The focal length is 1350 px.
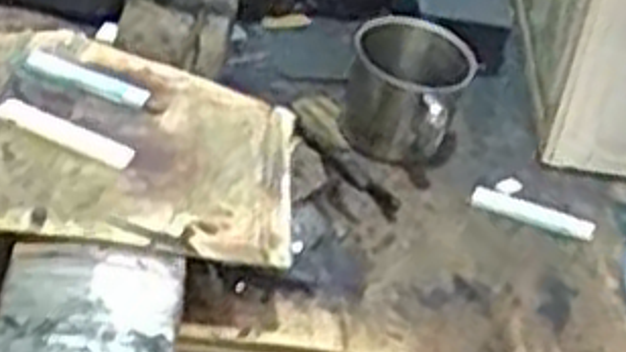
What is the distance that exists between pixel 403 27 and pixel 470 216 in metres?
0.131

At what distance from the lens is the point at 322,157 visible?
2.922 ft

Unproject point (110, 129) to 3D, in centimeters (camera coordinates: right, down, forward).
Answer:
(-12.2, -2.8, 80.3)

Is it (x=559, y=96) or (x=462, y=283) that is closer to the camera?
(x=462, y=283)

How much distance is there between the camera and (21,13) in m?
0.957

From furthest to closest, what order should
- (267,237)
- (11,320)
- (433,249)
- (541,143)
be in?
(541,143)
(433,249)
(267,237)
(11,320)

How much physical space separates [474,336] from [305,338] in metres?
0.104

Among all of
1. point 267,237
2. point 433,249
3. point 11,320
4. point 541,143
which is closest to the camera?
point 11,320

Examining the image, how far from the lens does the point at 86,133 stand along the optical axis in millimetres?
789

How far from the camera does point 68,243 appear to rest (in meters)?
0.735

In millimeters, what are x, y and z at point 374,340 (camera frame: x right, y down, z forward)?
(35, 94, 780)

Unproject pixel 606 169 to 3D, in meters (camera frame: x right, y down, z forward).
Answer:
(0.199, -0.004, 0.931)

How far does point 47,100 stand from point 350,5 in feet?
0.926

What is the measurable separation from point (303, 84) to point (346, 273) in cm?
18.4

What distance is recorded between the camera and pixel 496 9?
101.7 cm

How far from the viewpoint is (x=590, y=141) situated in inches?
37.00

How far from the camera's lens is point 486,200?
0.898 meters

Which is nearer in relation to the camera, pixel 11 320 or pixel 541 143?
pixel 11 320

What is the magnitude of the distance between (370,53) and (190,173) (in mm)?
176

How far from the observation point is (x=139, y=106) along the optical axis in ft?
2.690

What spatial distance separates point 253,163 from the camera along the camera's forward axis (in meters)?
0.809

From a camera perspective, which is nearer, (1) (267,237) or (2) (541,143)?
(1) (267,237)

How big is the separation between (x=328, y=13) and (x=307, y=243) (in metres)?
0.239
